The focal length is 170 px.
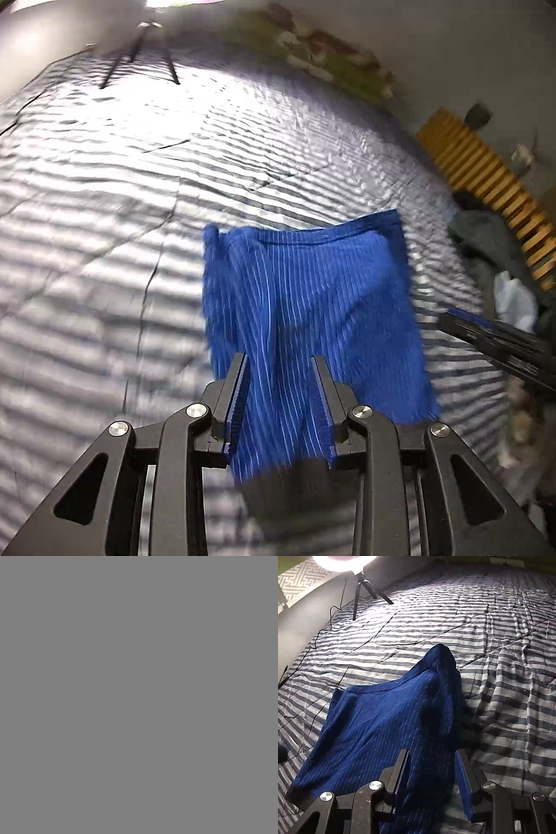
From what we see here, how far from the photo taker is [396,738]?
18.0 cm

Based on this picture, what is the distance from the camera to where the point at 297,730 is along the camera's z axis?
288mm

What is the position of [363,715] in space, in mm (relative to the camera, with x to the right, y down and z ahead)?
(-79, 29, 234)

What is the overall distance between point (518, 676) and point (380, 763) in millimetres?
217

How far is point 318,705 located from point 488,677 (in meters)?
0.326

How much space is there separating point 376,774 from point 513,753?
153 millimetres

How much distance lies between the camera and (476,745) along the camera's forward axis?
17.1 centimetres

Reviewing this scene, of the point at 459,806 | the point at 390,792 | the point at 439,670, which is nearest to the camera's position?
the point at 390,792

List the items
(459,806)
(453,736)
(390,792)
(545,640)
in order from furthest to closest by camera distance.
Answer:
(545,640)
(453,736)
(459,806)
(390,792)

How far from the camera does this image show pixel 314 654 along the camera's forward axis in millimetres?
489

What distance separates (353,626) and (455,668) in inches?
17.79

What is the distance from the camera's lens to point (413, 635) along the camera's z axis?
13.75 inches

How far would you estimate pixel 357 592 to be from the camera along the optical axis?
0.531 meters

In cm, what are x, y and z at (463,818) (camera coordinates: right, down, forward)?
(4.4, 12.2, 12.7)

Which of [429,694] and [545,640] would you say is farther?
[545,640]

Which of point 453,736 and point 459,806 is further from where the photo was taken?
point 453,736

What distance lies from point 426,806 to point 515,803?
109 mm

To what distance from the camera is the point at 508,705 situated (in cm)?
18.6

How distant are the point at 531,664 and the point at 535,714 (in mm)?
92

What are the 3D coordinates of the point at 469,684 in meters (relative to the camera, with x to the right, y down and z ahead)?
(0.073, -0.015, 0.224)

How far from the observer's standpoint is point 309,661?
18.60 inches

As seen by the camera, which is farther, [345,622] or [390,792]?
[345,622]

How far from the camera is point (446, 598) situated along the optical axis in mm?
452
